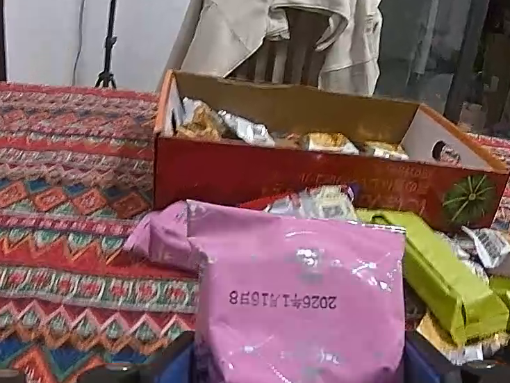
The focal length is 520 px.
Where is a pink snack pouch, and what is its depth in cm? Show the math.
Pixel: (299, 315)
Opposite edges: (195, 340), (405, 331)
Span in the image = √((405 - 195)² + (340 - 331)²) = 210 px
Physical span ≈ 5.6 cm
Distance = focal length · physical span / span in the image = 520 · 5.6 / 210 = 13.9 cm
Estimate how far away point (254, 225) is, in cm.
15.6
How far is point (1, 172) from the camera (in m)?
0.42
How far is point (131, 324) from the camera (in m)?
0.29
